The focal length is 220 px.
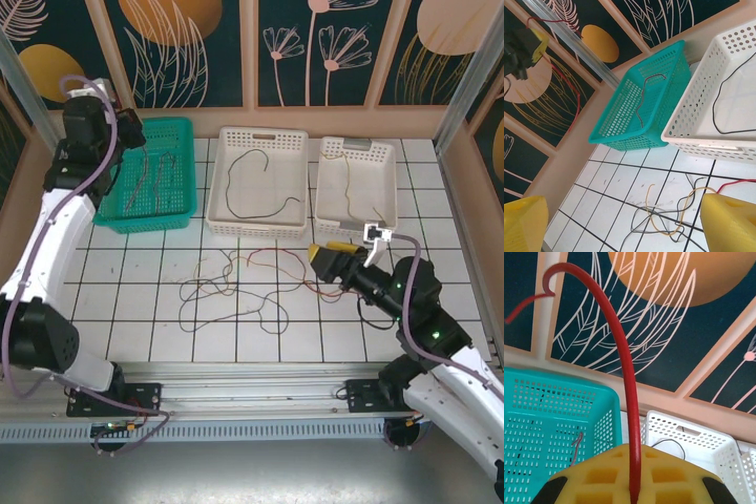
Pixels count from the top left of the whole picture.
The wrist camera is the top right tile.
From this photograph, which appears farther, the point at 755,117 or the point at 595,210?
the point at 595,210

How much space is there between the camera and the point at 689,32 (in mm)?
648

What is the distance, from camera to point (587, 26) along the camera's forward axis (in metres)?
0.808

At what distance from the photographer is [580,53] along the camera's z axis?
906 millimetres

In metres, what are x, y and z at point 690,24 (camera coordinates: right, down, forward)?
(0.175, -0.295, 0.627)

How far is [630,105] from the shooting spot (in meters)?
0.771

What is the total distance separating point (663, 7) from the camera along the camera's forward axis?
619mm

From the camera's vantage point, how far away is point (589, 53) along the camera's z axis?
91.1 cm

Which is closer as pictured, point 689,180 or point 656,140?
point 689,180

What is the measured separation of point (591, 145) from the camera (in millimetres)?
907

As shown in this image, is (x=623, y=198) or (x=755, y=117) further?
(x=623, y=198)

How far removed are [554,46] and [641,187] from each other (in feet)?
2.174

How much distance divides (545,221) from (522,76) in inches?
15.92

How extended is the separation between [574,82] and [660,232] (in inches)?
26.94

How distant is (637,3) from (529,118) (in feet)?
1.751

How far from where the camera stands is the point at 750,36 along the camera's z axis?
518mm

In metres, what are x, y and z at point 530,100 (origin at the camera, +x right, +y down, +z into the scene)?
(-0.370, -0.096, 0.776)
